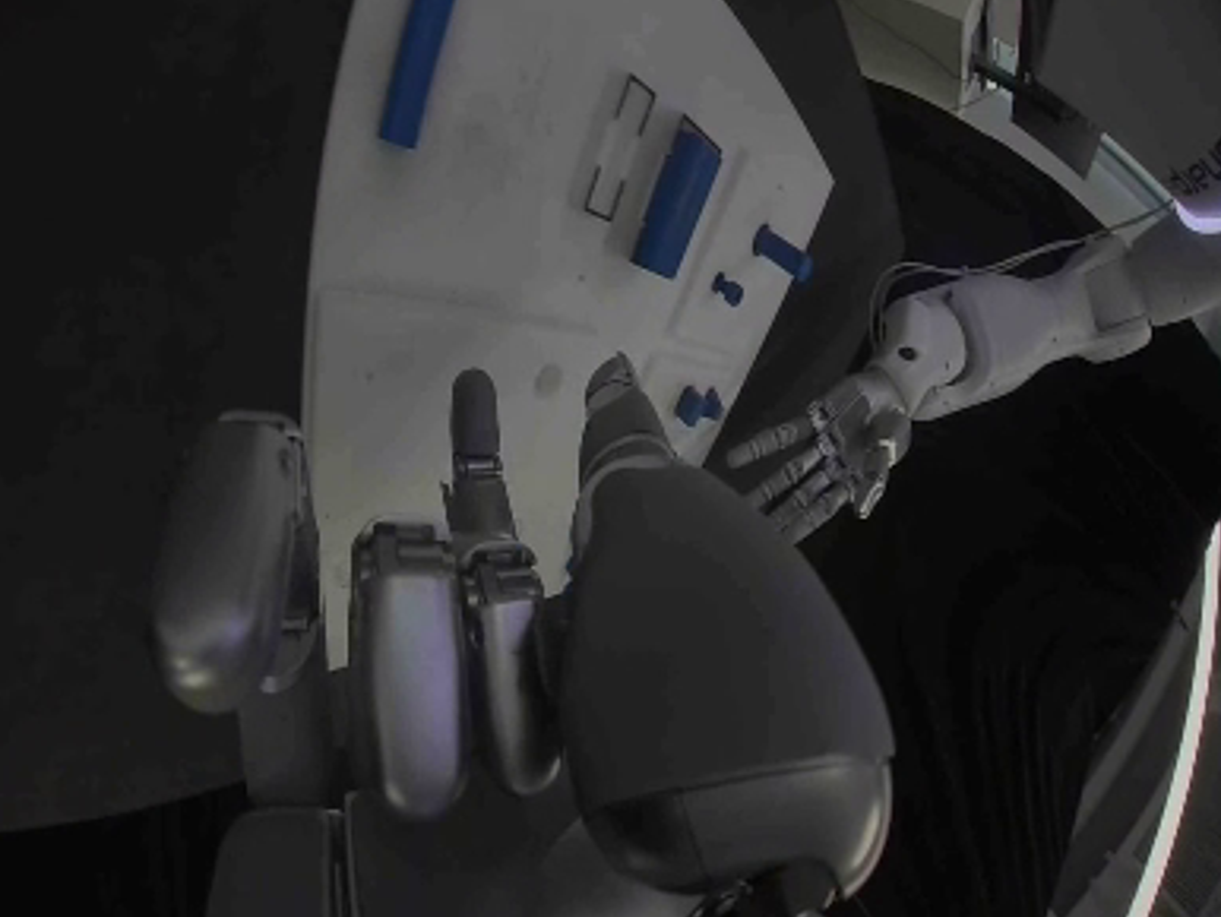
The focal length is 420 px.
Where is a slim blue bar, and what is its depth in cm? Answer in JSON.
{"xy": [396, 115], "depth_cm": 11.6}
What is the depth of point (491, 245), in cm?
18.3
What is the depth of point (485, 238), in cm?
18.0
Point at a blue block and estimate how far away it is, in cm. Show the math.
Position in the image: (681, 194)
Endpoints: (649, 271), (703, 136)
Apparent size = sqrt((703 - 649)^2 + (271 - 136)^2) = 145 px
Actual size: about 6.5 cm
Distance from the camera = focal length * actual size / apparent size = 420 * 6.5 / 145 = 18.8 cm
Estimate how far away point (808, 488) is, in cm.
36.5
